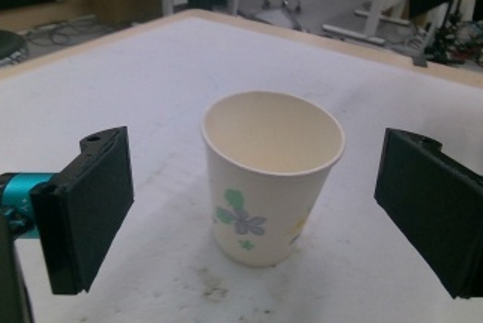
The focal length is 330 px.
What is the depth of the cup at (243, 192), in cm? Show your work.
True span ≈ 9.7 cm
Endpoints: (217, 244), (292, 97)
Apparent span = sqrt((292 - 217)^2 + (244 - 97)^2) = 165 px
Depth = focal length * true span / apparent span = 330 * 9.7 / 165 = 19.4 cm
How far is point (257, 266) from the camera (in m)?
0.187
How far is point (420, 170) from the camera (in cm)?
8.4
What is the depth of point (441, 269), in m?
0.075
